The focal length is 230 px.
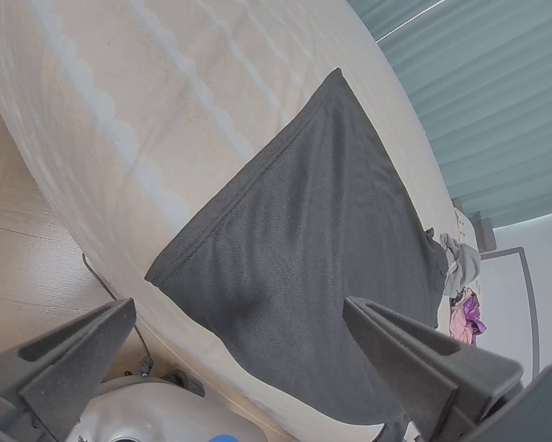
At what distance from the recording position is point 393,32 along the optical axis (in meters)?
1.114

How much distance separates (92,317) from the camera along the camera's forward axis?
0.064 m

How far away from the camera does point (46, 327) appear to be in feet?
0.989

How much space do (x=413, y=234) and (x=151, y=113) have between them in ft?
1.628

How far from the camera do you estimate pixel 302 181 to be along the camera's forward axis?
8.38 inches

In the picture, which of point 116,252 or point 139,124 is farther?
point 116,252

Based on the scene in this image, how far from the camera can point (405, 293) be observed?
36.5 centimetres

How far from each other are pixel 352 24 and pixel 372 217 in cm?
87.7

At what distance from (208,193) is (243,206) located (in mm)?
27

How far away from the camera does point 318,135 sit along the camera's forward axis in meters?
0.252

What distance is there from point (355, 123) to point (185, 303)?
1.165 feet

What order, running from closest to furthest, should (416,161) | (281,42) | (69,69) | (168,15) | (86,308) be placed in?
1. (69,69)
2. (168,15)
3. (281,42)
4. (86,308)
5. (416,161)

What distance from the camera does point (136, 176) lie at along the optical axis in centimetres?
12.3

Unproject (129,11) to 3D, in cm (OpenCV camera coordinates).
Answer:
(-11.5, -17.1, 11.4)

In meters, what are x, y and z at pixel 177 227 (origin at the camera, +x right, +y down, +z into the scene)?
(-0.062, 0.005, 0.138)

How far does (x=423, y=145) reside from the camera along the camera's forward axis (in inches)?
37.06

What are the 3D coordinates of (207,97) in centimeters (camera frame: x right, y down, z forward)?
(-5.3, -9.9, 16.0)

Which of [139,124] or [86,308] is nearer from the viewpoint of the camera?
[139,124]

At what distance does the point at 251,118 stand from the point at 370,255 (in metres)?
0.221

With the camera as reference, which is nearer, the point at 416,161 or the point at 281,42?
the point at 281,42

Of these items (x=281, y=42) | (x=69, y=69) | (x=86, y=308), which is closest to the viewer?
(x=69, y=69)

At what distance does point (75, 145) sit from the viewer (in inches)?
4.40

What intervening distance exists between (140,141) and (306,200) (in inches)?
5.81
